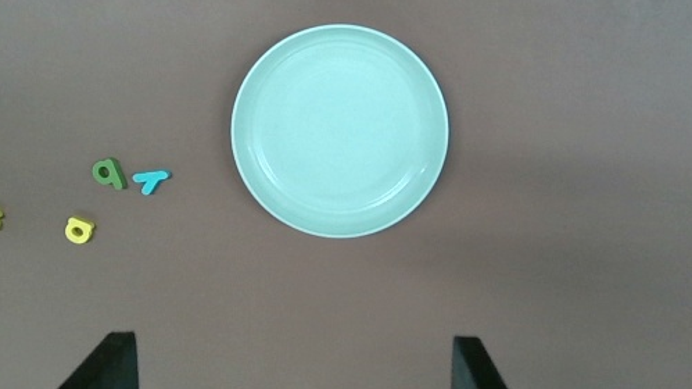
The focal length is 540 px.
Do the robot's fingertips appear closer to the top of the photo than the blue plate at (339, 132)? No.
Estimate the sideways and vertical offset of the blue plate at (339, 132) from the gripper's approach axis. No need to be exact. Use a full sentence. To line the gripper up with the blue plate at (339, 132) in its own frame, it should move 18 millimetres to the right and 38 millimetres up.
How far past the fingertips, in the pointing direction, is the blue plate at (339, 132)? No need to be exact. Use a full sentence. Along the gripper's pointing direction, the blue plate at (339, 132) lies ahead of the fingertips by 352 millimetres.
